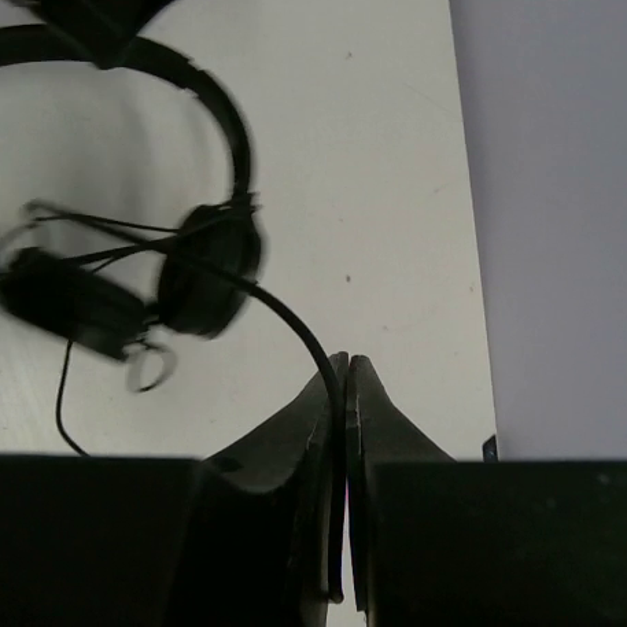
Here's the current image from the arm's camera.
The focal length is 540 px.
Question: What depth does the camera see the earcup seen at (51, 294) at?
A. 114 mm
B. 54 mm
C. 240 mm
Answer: C

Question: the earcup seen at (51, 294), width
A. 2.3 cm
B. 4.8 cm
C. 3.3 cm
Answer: C

